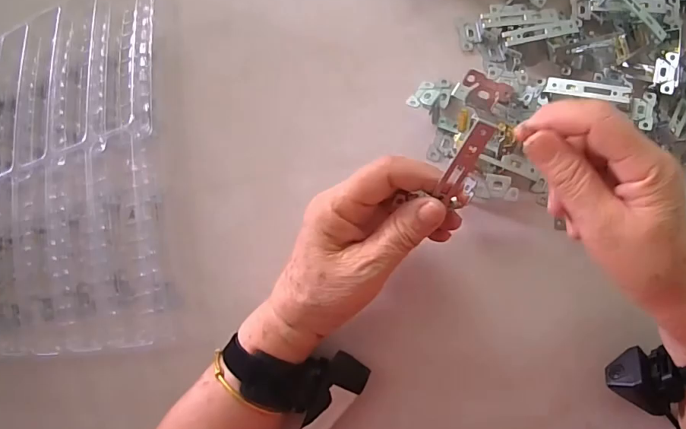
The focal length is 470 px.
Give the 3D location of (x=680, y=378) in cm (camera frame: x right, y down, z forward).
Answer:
(21.9, 12.1, 24.3)

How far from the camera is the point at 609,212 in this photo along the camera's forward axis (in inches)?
8.42

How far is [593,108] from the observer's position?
0.700 ft

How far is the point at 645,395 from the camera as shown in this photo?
26.4cm

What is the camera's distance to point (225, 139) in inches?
15.81

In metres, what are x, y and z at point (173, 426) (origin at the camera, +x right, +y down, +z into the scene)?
(-0.128, 0.153, 0.300)

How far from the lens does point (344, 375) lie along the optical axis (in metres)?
0.324

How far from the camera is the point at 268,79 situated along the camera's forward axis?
1.323 feet

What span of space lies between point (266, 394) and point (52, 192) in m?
0.271

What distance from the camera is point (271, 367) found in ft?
0.986

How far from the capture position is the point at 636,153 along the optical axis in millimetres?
203

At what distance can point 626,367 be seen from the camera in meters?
0.270

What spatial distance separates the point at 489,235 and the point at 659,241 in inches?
6.17

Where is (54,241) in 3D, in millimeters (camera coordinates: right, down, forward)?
(-274, 33, 380)
